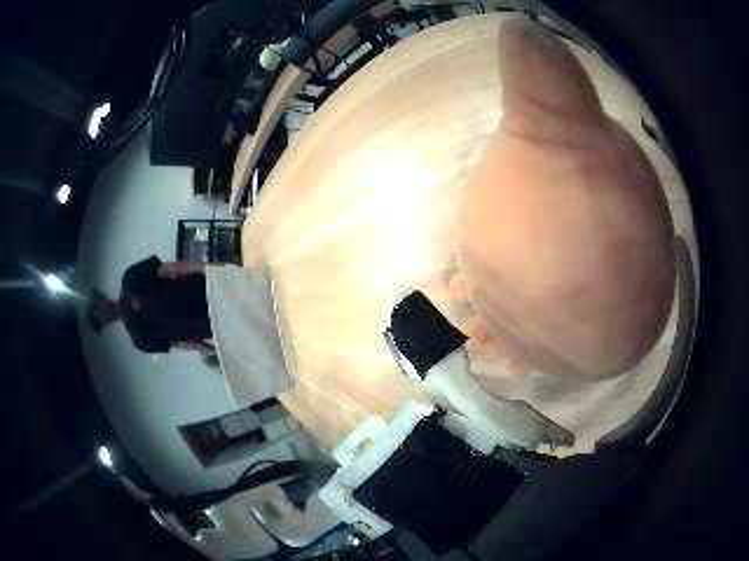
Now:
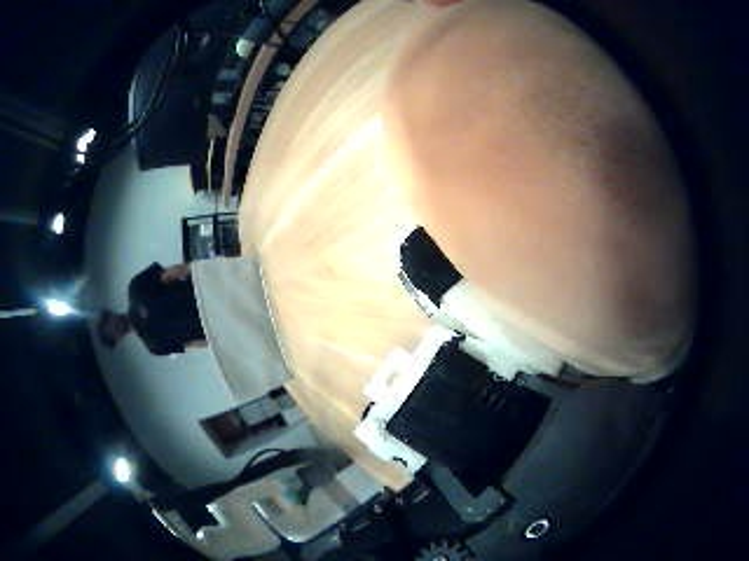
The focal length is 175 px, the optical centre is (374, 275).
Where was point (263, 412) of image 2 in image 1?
[244, 425]
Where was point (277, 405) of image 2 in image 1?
[258, 419]
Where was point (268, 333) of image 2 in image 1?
[274, 343]
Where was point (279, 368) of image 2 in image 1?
[282, 377]
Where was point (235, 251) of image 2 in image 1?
[232, 259]
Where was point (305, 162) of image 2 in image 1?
[342, 197]
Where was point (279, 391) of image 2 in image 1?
[266, 404]
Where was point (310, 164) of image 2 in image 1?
[348, 201]
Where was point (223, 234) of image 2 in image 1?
[218, 241]
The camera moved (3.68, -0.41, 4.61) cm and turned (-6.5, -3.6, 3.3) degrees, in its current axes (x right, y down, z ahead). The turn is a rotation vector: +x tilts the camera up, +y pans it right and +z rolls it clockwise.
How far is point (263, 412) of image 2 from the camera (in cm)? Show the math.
In image 1: (244, 425)
Lens distortion: too large to triangulate
Depth ≈ 201.6 cm
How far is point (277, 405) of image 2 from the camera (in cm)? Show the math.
In image 1: (258, 419)
Lens distortion: too large to triangulate
Depth ≈ 220.3 cm
